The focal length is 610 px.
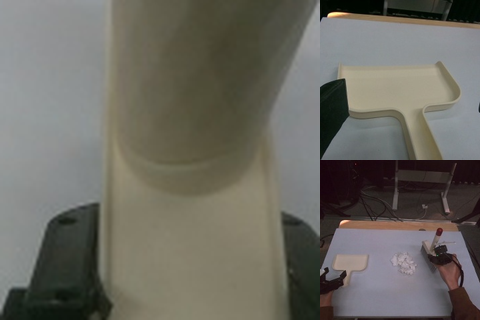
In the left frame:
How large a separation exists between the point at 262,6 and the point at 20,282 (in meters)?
0.147

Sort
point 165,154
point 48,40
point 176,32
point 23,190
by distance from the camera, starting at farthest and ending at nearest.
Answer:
1. point 48,40
2. point 23,190
3. point 165,154
4. point 176,32

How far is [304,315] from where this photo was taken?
0.082 metres

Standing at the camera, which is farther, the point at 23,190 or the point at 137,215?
the point at 23,190

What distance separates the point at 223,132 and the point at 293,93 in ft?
0.488

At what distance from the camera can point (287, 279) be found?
3.50 inches

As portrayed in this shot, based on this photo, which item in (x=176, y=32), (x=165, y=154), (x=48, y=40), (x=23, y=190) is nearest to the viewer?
(x=176, y=32)

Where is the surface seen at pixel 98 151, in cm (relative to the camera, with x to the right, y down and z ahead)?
(-2.2, -0.3, 21.4)

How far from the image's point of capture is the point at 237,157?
0.307 ft

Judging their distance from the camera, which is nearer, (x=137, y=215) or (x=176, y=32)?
(x=176, y=32)

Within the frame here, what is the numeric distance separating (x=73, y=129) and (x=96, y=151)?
0.040ft

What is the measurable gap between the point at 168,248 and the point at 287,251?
19 millimetres

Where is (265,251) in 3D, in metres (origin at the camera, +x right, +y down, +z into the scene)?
(0.016, 0.014, 0.091)

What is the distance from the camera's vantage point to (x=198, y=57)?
2.83 inches

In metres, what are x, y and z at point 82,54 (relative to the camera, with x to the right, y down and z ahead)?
(-0.030, -0.040, 0.234)

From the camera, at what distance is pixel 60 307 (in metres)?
0.078

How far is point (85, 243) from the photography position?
3.72 inches

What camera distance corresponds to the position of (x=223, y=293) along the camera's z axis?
87 millimetres

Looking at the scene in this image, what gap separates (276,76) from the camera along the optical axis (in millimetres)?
80

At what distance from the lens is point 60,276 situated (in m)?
0.084

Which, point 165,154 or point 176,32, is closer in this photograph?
point 176,32

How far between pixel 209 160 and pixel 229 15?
0.030 meters
